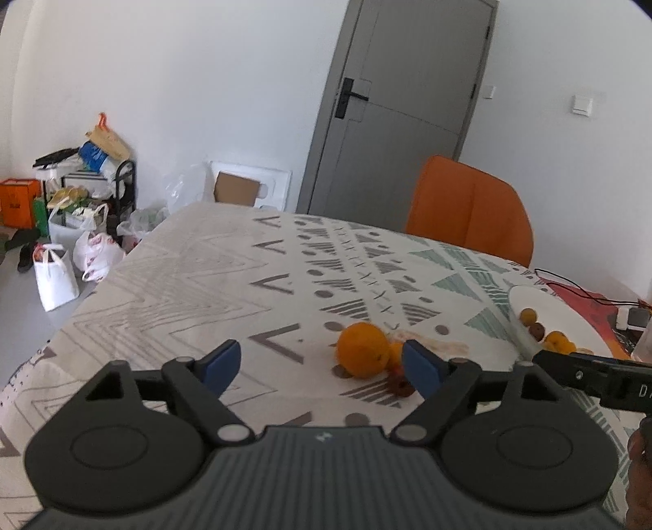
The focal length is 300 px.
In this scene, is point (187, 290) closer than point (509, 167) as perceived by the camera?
Yes

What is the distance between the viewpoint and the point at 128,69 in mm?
1142

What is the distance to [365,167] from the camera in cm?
163.0

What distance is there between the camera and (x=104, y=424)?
5.1cm

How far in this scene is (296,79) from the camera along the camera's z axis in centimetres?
134.8

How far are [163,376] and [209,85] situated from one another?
168.1 cm

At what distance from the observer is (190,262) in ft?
1.000

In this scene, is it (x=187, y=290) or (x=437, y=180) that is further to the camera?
(x=437, y=180)

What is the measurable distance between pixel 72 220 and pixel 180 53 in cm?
103.5

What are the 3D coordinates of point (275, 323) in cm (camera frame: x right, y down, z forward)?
(-4.1, 4.3, 25.3)

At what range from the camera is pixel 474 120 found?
1.471 m

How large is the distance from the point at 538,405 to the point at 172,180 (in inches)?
64.55

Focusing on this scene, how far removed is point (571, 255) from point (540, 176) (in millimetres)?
386

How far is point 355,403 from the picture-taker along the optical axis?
205 mm

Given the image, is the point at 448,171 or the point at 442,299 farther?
the point at 448,171

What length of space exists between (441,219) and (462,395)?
76.3cm

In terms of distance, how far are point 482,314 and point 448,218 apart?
48.9 cm

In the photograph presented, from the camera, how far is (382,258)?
42.2cm

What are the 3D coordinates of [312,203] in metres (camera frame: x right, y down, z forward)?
(-0.062, -0.393, 1.703)

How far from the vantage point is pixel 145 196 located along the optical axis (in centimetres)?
153.7

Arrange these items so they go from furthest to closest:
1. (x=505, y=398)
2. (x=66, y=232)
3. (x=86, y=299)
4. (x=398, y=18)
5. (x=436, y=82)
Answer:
(x=436, y=82), (x=398, y=18), (x=66, y=232), (x=86, y=299), (x=505, y=398)

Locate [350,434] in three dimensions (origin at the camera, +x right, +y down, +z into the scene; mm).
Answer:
(6, 35, 59)

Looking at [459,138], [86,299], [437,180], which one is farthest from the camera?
[459,138]
